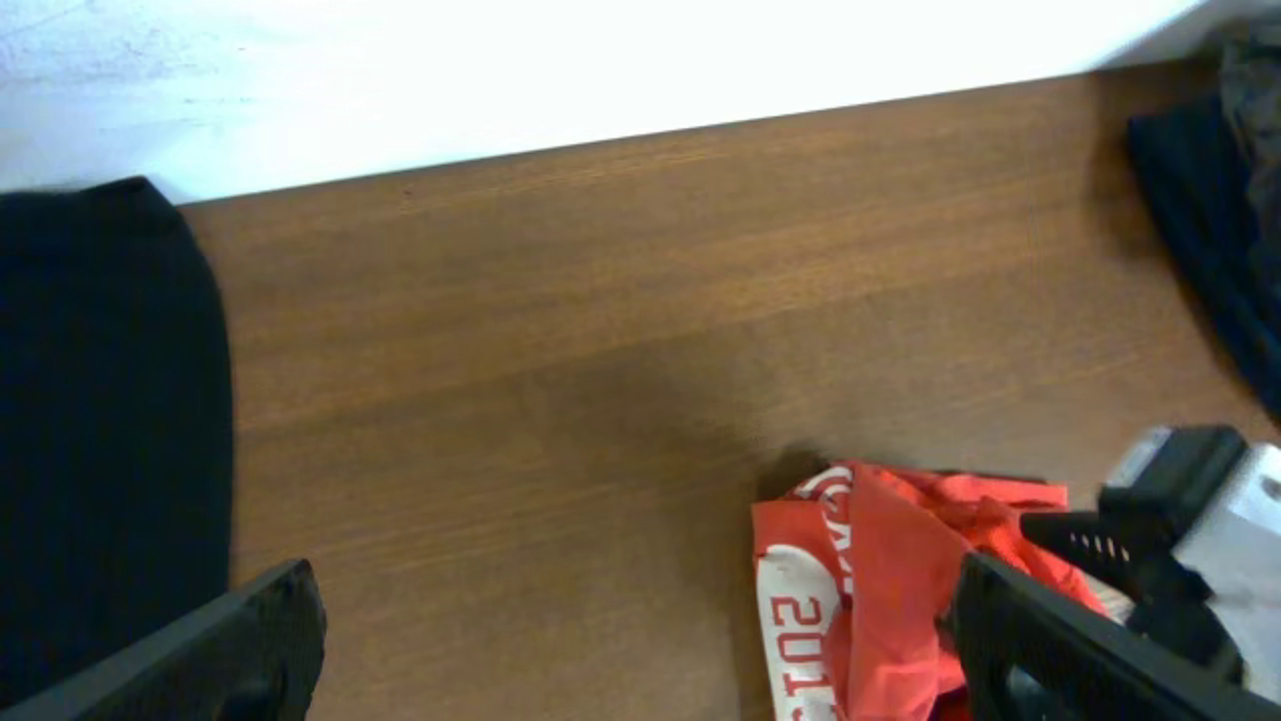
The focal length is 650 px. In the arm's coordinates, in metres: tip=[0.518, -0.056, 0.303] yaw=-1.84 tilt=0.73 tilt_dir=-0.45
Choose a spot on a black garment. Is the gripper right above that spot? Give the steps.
Black garment: pixel (113, 331)
Going straight down, the gripper lands at: (557, 548)
Gap right in the picture ~ -0.262 m
Gap up in the picture ~ 0.118 m
Picture right, in the arm's axes = (cos(yaw), sin(yaw)) = (cos(-1.84), sin(-1.84)) = (-0.266, -0.964)
Picture up, in the arm's axes = (-sin(yaw), cos(yaw)) = (0.964, -0.266)
Move = gap right * picture right + gap up * picture up = -0.262 * (-0.266, -0.964) + 0.118 * (0.964, -0.266) = (0.183, 0.221) m
Target = tip + move = (0.518, -0.056) + (0.183, 0.221) = (0.701, 0.165) m
Distance to move = sqrt(0.183**2 + 0.221**2) = 0.287 m
Lined up (within 0.02 m)? 0.287 >= 0.02, so no
